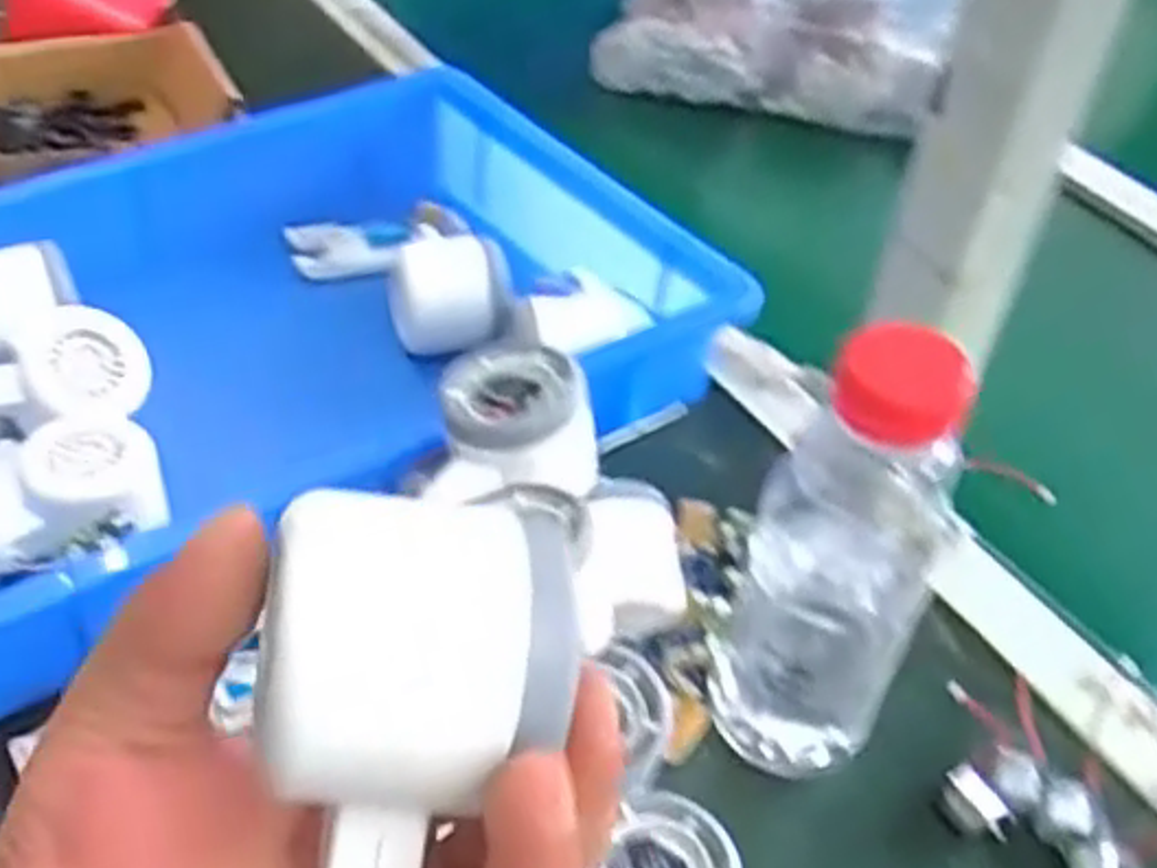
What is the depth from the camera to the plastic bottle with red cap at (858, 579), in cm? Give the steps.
Edge pixels: (942, 336), (745, 764)
Actual size across the view ~ 17.2 cm
Apparent size = sqrt((942 - 745)**2 + (764 - 336)**2) = 471 px
Focal length ~ 1240 px
Depth = focal length * actual size / apparent size = 1240 * 17.2 / 471 = 45.3 cm
